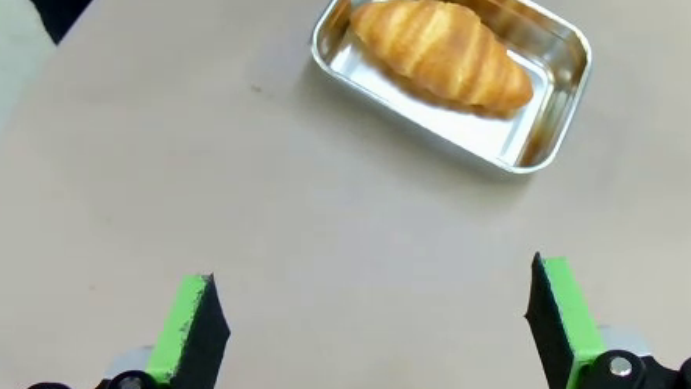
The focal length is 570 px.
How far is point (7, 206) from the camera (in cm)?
37.5
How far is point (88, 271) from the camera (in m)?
0.365
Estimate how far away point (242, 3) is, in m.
0.450
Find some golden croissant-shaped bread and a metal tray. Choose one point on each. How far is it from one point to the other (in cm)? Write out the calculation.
Golden croissant-shaped bread: at (434, 42), depth: about 40.3 cm
Metal tray: at (521, 144), depth: about 42.0 cm
Difference across the image: about 10.1 cm
Depth difference = 42.0 - 40.3 = 1.7 cm
Straight-line distance = sqrt(difference across the image^2 + depth difference^2) = sqrt(10.1^2 + 1.7^2) = 10.2 cm
